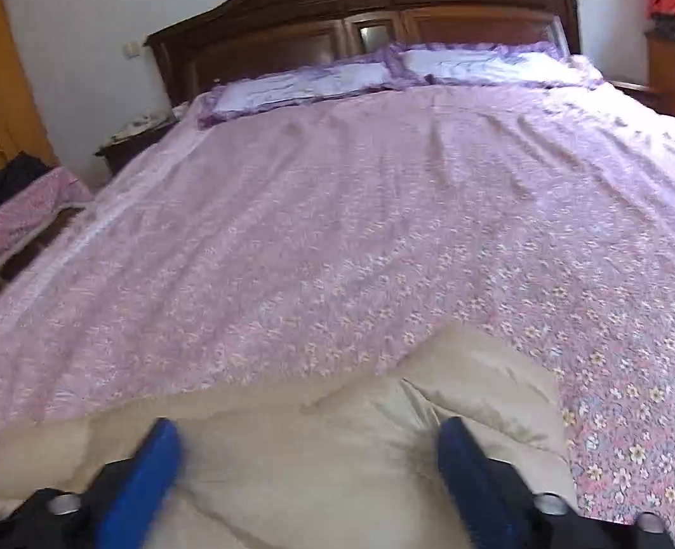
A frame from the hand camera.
Q1. How far does the camera sit from the spot at 387,56?
A. 2878mm B. 1467mm
A1. B. 1467mm

Q2. depth of the spot at 161,220
A. 991mm B. 581mm
A2. B. 581mm

Q3. Camera distance of the spot at 208,488?
A. 286mm B. 107mm C. 175mm
A3. B. 107mm

Q4. Please identify which of the spot at 9,344 and the spot at 284,516 is nearest the camera.
A. the spot at 284,516 B. the spot at 9,344
A4. A. the spot at 284,516

Q5. I'd like to know the distance between the spot at 387,56 and the spot at 208,488.
A. 1702mm B. 2718mm
A5. A. 1702mm

